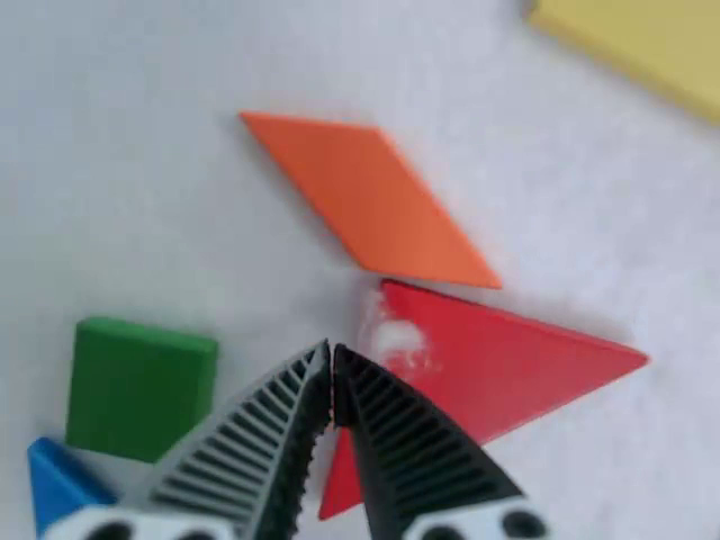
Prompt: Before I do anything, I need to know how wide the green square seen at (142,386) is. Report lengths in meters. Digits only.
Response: 0.036

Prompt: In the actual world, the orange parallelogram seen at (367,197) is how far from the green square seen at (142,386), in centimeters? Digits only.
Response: 7.6

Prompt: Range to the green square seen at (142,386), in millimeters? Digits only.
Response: 133

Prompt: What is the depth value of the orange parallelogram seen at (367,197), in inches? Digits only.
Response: 4.9

